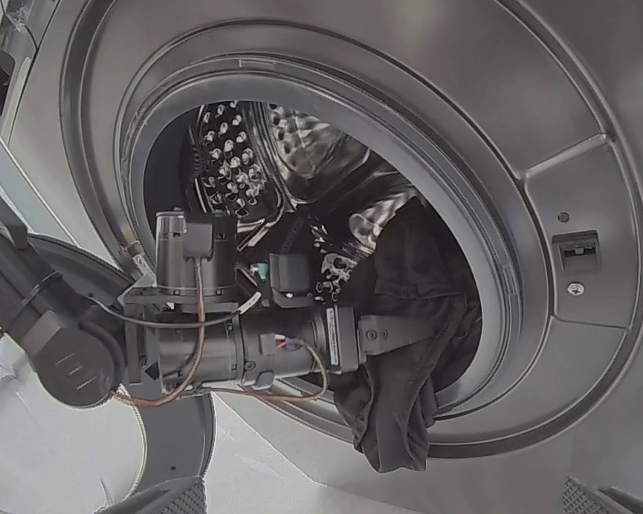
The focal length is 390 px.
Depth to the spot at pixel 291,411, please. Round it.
The depth is 18 in.
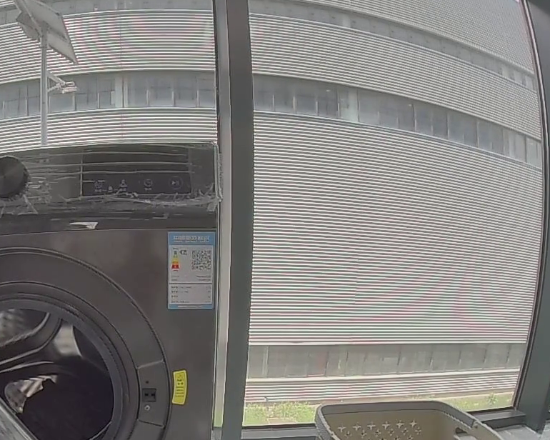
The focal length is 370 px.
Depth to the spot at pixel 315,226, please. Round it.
The depth is 50 in.
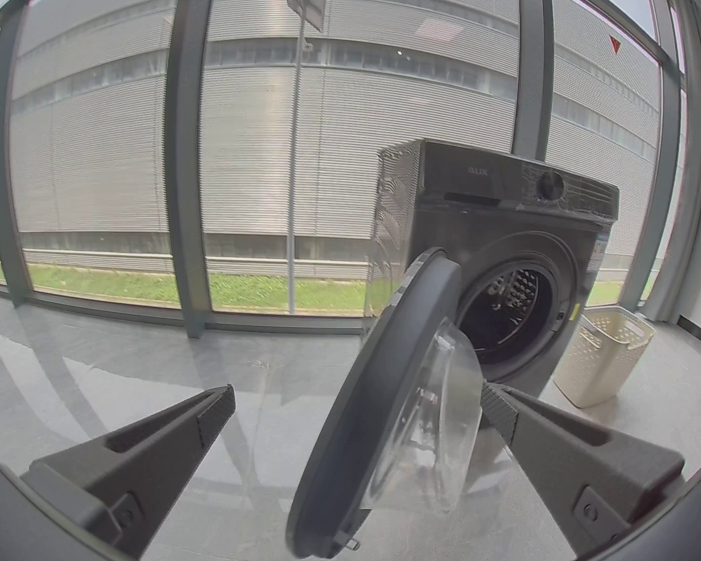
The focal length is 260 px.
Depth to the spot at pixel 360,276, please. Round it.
The depth is 48 in.
